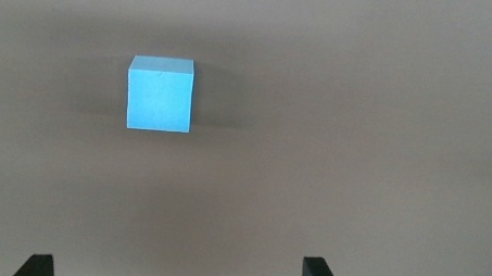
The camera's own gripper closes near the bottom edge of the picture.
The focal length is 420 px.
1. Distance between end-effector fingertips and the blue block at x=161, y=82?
The straight-line distance between the gripper tips and the blue block at x=161, y=82 is 0.250 m.
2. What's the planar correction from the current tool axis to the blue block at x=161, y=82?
To line the gripper up with the blue block at x=161, y=82 in its own frame, it should move 0.033 m left and 0.064 m up.
